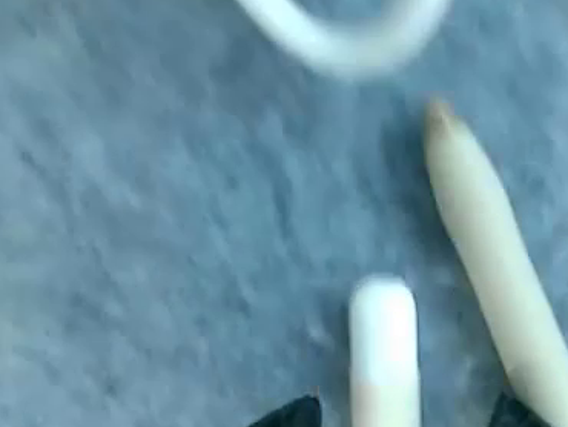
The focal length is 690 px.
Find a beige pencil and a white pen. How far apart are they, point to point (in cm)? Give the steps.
Beige pencil: pixel (510, 289), depth ≈ 11.5 cm
White pen: pixel (386, 381), depth ≈ 11.6 cm
Gap across the image ≈ 2.6 cm
Depth gap = 11.6 − 11.5 = 0.1 cm
Distance = √(gap across the image² + depth gap²) = √(2.6² + 0.1²) = 2.6 cm
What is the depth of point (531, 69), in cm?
11.1
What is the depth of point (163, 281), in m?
0.120
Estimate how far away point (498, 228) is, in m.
0.113
